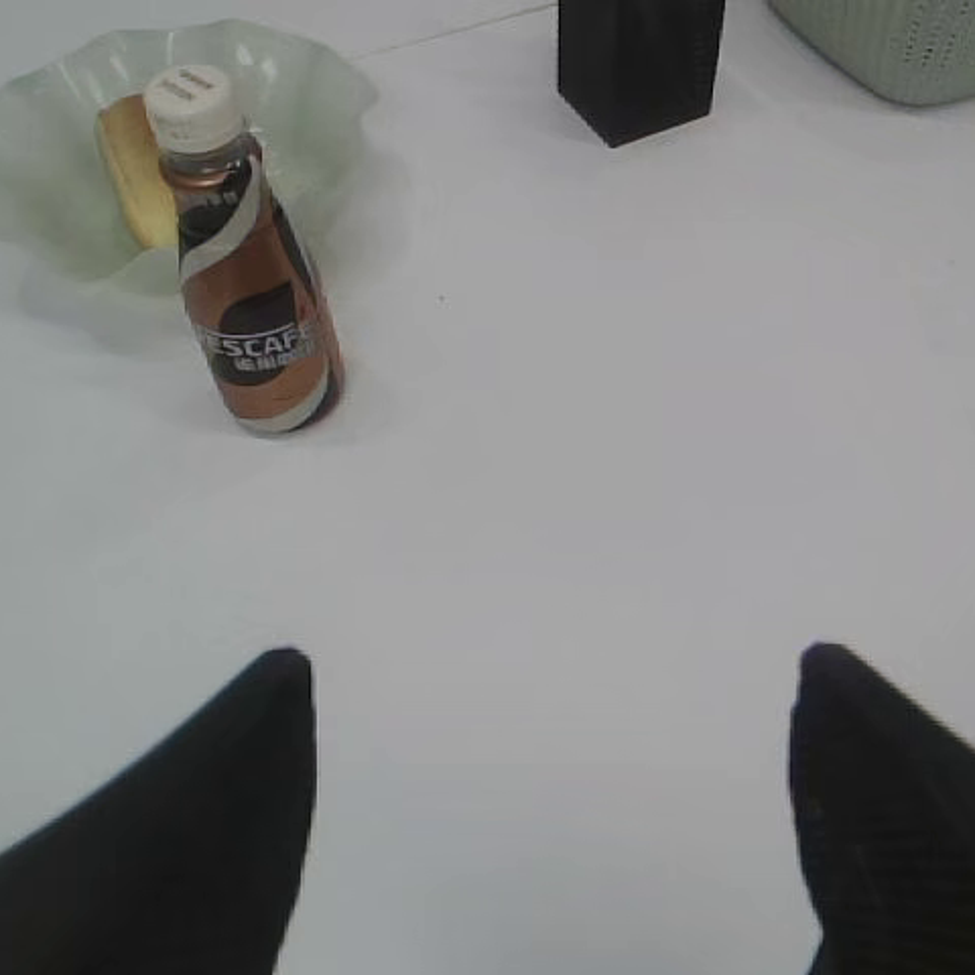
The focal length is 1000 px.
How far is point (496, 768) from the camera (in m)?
0.361
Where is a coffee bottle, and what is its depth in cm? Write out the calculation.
Position in the image: (250, 283)
Endpoints: (164, 71), (305, 424)
Size in pixels = √((305 - 164)² + (424 - 71)²) = 380 px
True size ≈ 15.9 cm
Distance = focal length × true size / size in pixels = 1000 × 15.9 / 380 = 41.8 cm
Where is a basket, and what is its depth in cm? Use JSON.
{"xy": [923, 51], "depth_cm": 57.1}
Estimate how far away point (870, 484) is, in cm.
43.5
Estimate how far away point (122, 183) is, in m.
0.499
